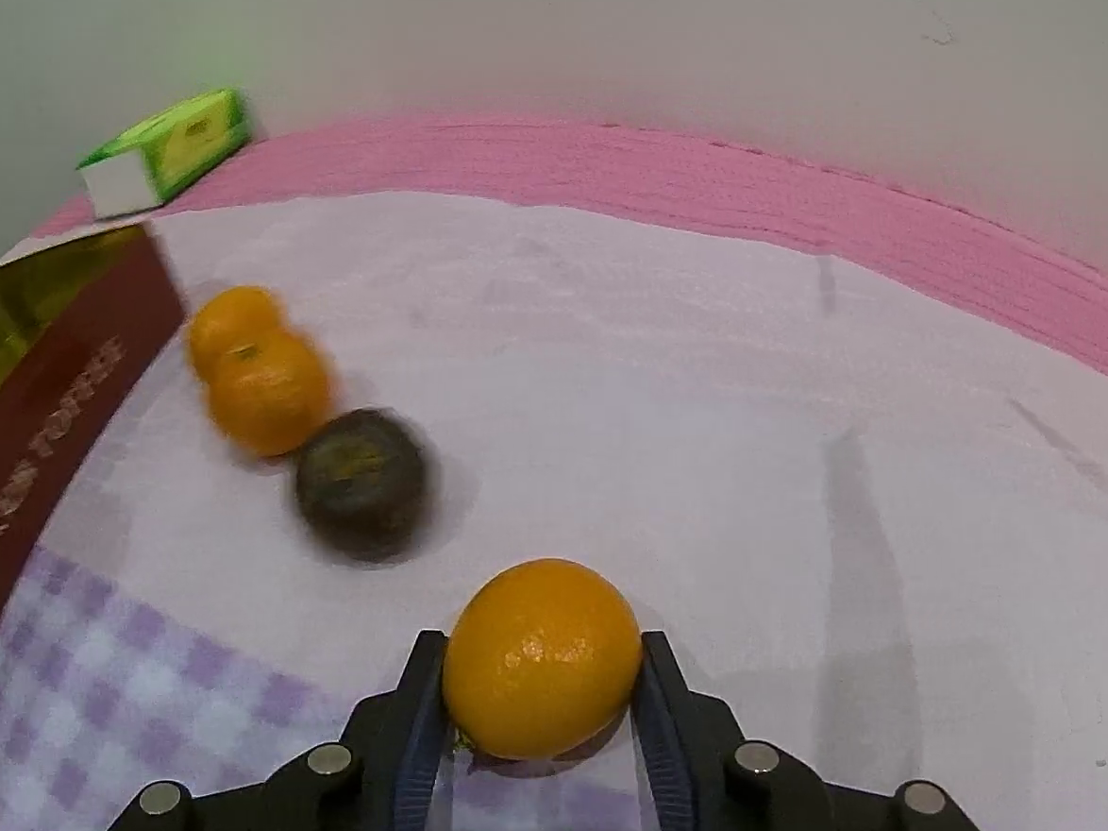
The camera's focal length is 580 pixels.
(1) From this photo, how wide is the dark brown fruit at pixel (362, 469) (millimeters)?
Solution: ~34 millimeters
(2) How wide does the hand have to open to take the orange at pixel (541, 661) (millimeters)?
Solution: ~37 millimeters
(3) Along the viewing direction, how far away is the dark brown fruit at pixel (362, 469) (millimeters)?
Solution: ~134 millimeters
